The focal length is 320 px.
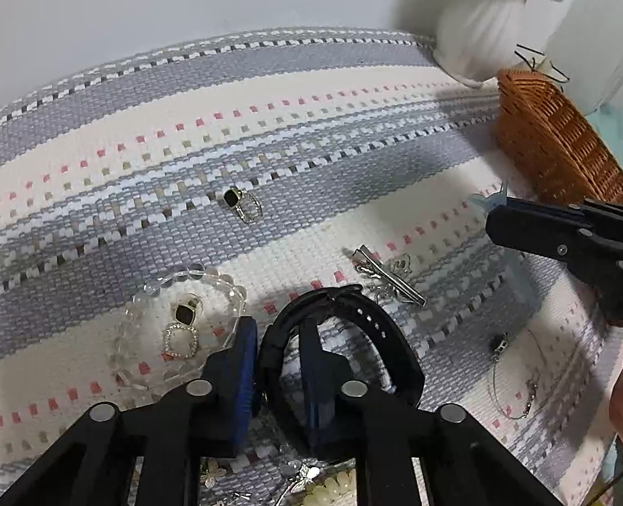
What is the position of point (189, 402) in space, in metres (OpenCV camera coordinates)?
(-0.029, 0.037, 0.069)

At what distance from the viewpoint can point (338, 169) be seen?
0.19 m

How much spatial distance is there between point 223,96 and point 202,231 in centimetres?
10.4

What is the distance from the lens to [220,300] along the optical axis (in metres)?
0.14

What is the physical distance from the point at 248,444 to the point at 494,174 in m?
0.26

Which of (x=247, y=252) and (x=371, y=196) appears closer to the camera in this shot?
(x=247, y=252)

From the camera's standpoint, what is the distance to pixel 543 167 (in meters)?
0.21

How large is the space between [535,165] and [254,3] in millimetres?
278

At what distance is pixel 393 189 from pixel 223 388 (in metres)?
0.16

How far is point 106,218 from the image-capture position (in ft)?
0.46

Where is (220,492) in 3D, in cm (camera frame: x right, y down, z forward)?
(-3.5, 10.1, 10.2)

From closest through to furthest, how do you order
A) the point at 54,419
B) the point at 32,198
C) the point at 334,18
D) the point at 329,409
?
1. the point at 329,409
2. the point at 54,419
3. the point at 32,198
4. the point at 334,18

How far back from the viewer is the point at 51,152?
14.1 centimetres

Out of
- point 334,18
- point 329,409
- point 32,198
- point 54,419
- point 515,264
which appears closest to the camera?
point 329,409

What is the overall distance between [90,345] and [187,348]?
1.84 inches

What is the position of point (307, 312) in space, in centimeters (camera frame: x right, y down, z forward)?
(-0.2, 2.5, 13.1)

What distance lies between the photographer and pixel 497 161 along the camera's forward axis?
24.9 cm

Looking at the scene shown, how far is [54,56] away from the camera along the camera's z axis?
14.0 centimetres

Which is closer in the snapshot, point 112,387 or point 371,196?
point 112,387

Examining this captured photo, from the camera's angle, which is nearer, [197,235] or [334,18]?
[197,235]

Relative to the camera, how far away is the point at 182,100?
18.2 centimetres

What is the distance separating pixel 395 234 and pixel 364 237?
2.1cm

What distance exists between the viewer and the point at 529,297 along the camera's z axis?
0.612 feet
